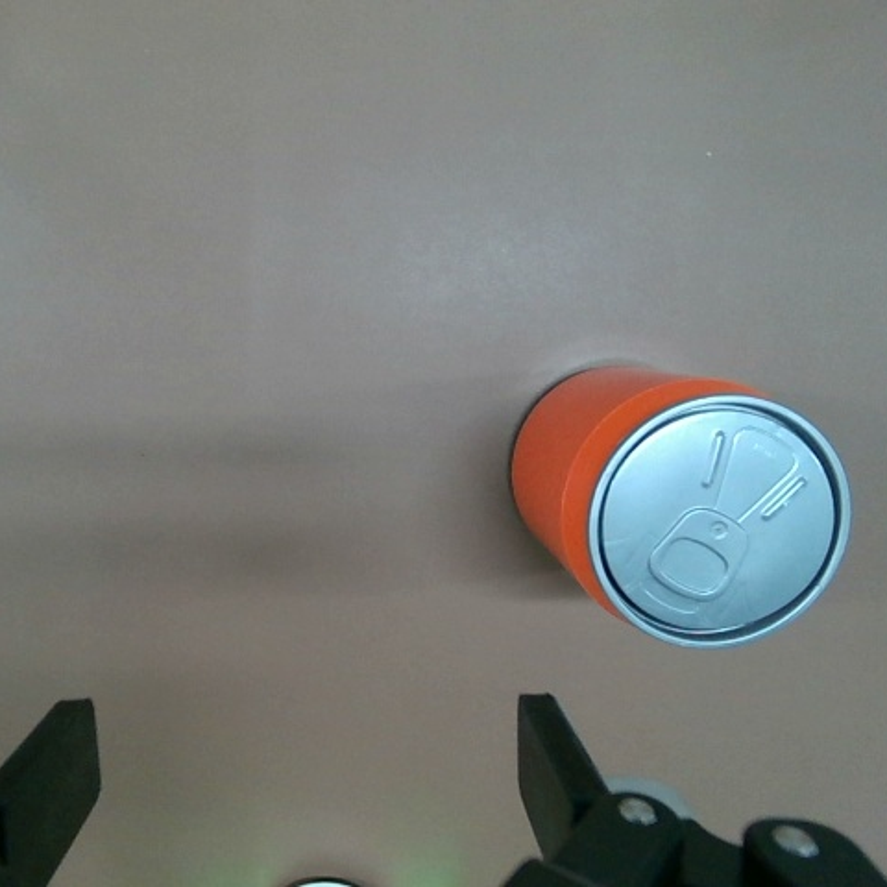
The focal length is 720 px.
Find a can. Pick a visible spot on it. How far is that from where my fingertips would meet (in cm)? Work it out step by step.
Where the fingertips would meet: pixel (308, 706), depth ~ 16.4 cm
Can: pixel (693, 503), depth ~ 44.0 cm
Ahead = object depth - fingertip depth = 44.0 - 16.4 = 27.6 cm
Right of the fingertips ~ 22.0 cm
Down from the fingertips ~ -2.4 cm
Distance = sqrt(ahead**2 + right**2 + down**2) = sqrt(27.6**2 + 22.0**2 + (-2.4)**2) = 35.4 cm
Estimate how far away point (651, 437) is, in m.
0.43
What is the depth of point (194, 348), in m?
0.63
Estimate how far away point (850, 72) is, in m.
0.58
